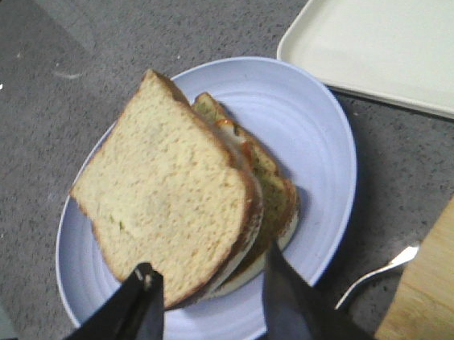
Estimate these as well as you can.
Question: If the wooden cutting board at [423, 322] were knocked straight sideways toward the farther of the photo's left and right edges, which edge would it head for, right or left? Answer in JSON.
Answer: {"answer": "left"}

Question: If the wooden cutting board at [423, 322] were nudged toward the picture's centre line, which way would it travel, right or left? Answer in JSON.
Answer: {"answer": "left"}

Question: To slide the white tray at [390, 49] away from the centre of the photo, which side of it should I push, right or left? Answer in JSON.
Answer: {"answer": "left"}

